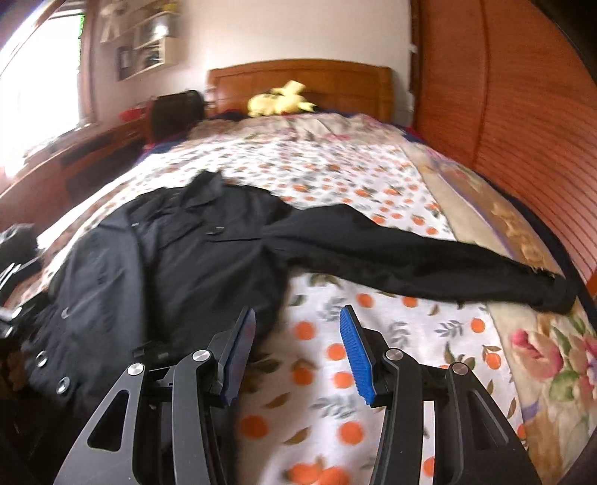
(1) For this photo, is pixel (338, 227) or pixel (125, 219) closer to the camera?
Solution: Pixel (338, 227)
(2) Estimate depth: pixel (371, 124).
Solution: 1.260 metres
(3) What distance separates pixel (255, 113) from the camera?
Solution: 1.395 metres
